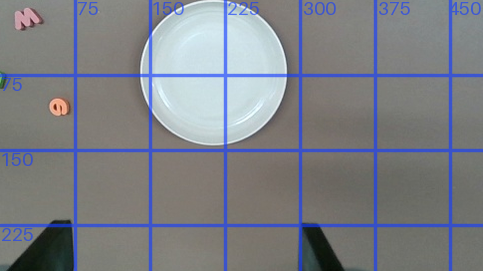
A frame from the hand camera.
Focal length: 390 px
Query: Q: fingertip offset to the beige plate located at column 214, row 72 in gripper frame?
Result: 1 in to the right, 2 in up, 15 in forward.
